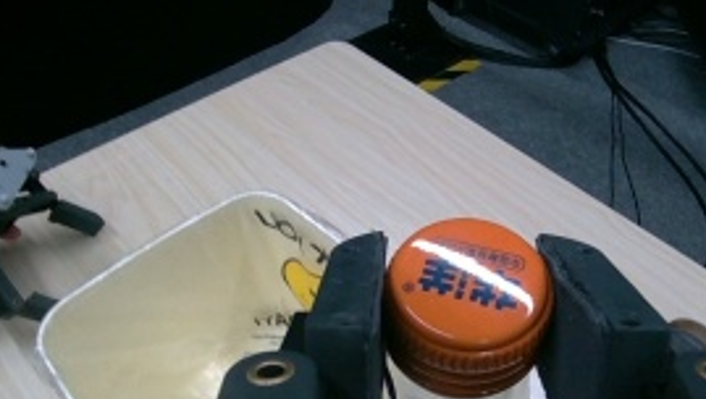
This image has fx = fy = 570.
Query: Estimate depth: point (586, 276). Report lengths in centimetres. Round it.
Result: 8 centimetres.
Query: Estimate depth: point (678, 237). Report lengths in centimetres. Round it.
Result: 130 centimetres.
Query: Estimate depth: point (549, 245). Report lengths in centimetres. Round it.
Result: 10 centimetres.
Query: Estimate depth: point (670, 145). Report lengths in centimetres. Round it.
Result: 152 centimetres.
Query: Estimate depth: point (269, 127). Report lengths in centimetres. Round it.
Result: 64 centimetres.
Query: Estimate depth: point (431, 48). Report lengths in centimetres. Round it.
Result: 182 centimetres.
